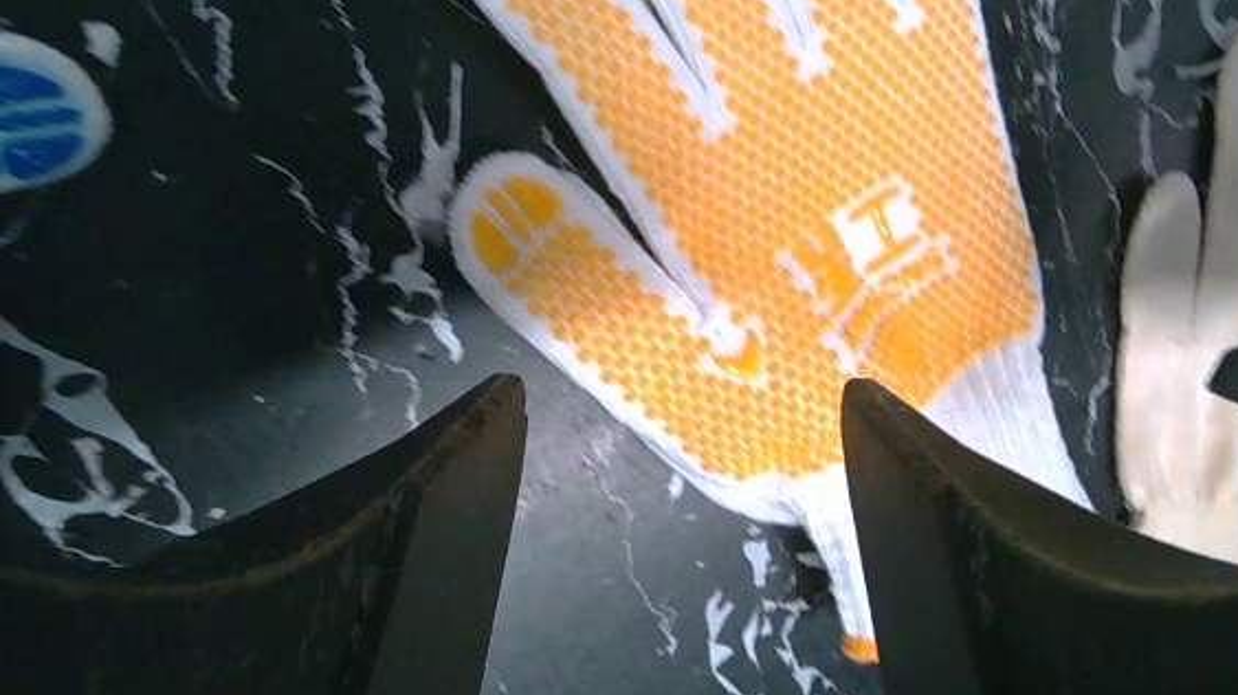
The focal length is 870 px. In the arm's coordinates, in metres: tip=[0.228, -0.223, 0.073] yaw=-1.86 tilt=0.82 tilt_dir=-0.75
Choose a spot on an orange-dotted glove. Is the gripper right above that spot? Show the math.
Orange-dotted glove: at (739, 9)
Where the gripper would land: (595, 342)
Gap right in the picture ≈ 0.035 m
Gap up in the picture ≈ 0.073 m
Picture right, in the arm's axes = (cos(yaw), sin(yaw)) = (cos(-1.86), sin(-1.86)) = (-0.285, -0.958)
Picture up, in the arm's axes = (-sin(yaw), cos(yaw)) = (0.958, -0.285)
Move = gap right · picture right + gap up · picture up = 0.035 · (-0.285, -0.958) + 0.073 · (0.958, -0.285) = (0.060, -0.054) m
New position = tip + move = (0.228, -0.223) + (0.060, -0.054) = (0.288, -0.277) m
Length of the move = √(0.060² + (-0.054)²) = 0.081 m
Lined up (within 0.02 m)? 0.081 ≥ 0.02, so no
